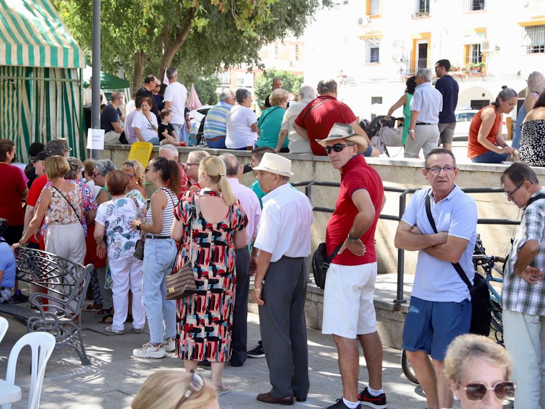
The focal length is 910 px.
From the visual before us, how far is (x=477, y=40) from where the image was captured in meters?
45.7

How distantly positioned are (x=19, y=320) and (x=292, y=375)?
7.87 ft

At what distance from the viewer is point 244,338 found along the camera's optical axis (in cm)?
753

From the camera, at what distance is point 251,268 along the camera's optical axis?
8.06 m

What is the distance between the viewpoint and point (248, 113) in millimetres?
12608

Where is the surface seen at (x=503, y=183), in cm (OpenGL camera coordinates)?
(136, 12, -550)

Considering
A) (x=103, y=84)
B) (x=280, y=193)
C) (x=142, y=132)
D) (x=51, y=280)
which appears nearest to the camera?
(x=280, y=193)

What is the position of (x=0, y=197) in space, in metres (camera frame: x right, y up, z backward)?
(-2.85, 0.07, -9.36)

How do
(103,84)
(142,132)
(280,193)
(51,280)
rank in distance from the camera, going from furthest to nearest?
(103,84)
(142,132)
(51,280)
(280,193)

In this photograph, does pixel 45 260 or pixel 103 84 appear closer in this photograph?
pixel 45 260

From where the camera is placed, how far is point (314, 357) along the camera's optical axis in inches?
308

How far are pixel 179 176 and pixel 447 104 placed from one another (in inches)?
222

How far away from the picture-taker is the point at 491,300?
6376 millimetres

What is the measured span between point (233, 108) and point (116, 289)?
4983 mm

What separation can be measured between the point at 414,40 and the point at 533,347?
44.0 meters

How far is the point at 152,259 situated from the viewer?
7.75 metres

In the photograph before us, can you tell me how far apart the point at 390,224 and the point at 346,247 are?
173 inches

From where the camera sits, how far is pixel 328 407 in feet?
20.6

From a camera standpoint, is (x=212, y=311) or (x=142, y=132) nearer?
(x=212, y=311)

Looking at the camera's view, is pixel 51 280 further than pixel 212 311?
Yes

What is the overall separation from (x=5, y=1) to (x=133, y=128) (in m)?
2.81

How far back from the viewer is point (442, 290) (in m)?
5.69

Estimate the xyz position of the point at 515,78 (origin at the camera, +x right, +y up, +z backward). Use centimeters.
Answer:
(1138, 593, -4397)
